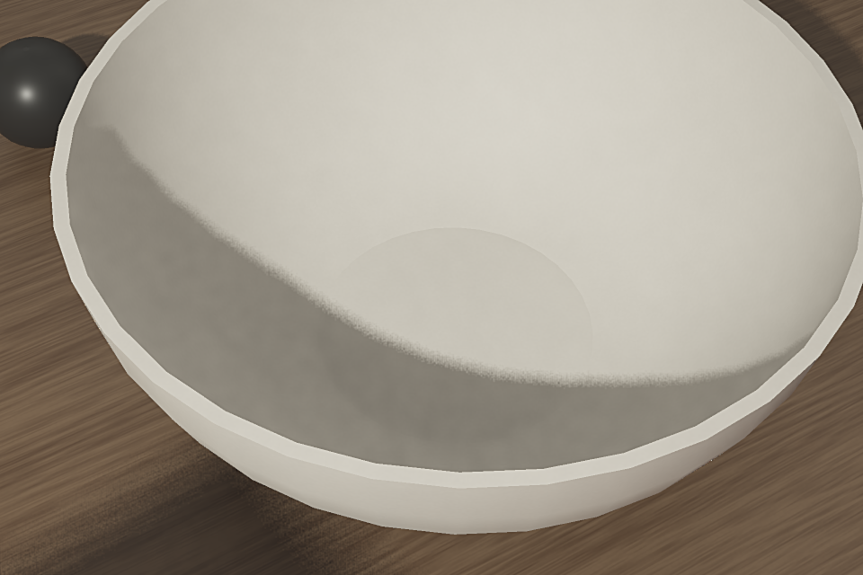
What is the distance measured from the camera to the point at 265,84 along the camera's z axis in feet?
1.045

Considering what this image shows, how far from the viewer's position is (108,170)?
278mm

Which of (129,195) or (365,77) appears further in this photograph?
(365,77)

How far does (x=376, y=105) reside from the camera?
1.091 ft

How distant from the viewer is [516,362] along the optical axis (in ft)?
0.994

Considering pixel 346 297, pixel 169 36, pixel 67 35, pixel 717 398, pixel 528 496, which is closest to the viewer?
pixel 528 496

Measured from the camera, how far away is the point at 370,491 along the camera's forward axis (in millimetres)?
215

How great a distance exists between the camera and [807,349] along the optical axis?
9.03 inches

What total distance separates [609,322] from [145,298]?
0.355 feet

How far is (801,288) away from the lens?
10.63 inches

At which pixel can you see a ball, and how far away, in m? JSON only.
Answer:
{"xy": [36, 89], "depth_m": 0.331}

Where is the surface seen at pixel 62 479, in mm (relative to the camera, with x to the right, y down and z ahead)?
(-81, 42, 285)

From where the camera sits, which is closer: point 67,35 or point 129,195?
point 129,195

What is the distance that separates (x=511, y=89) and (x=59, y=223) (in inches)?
5.19

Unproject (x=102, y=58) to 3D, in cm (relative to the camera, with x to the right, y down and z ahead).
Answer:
(-7.0, -4.9, 27.7)

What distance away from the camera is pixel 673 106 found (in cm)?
31.6

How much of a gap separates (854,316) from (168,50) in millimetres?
175

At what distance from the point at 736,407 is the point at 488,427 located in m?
0.081
